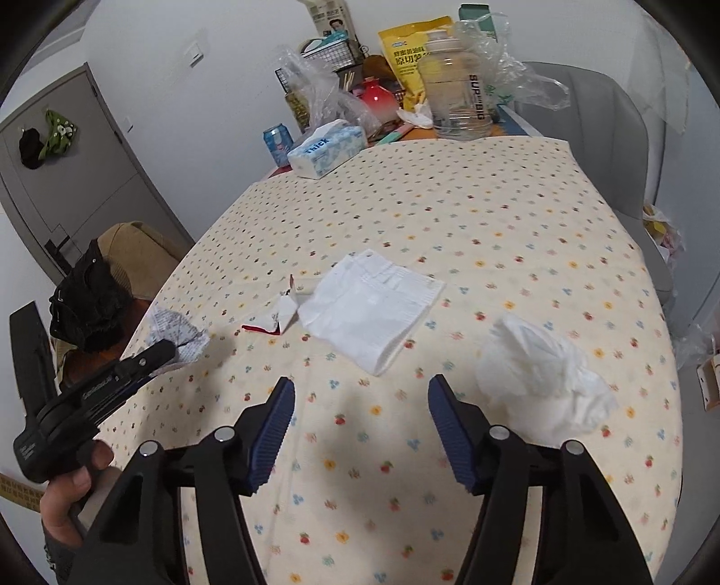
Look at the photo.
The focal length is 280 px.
Q1. i need the depth for the spot at pixel x=549, y=160
Say it as you would aloud.
A1. Thirty-one centimetres.

Q2. Depth to the spot at pixel x=539, y=350, please. Say it as you would aloud.
A2. Twelve centimetres.

Q3. how much further back is the spot at pixel x=420, y=182 compared to the spot at pixel x=457, y=366
Say it as you would aloud.
A3. Seventeen centimetres.

Q4. Quick one: depth of the spot at pixel x=174, y=117? Say it as you would aloud.
A4. Eighty-nine centimetres.

Q5. How far off is the spot at pixel x=191, y=176 from the spot at pixel x=549, y=160? Say it as you would aloud.
A5. One hundred sixty centimetres.

Q6. The spot at pixel x=494, y=105 is how far from the camera? Say it as you would aloud.
A6. Forty-four centimetres.

Q7. Give an estimate of the distance between the spot at pixel x=494, y=105 and the spot at pixel x=420, y=182. Say it as you would aloud.
A7. Thirty-seven centimetres.

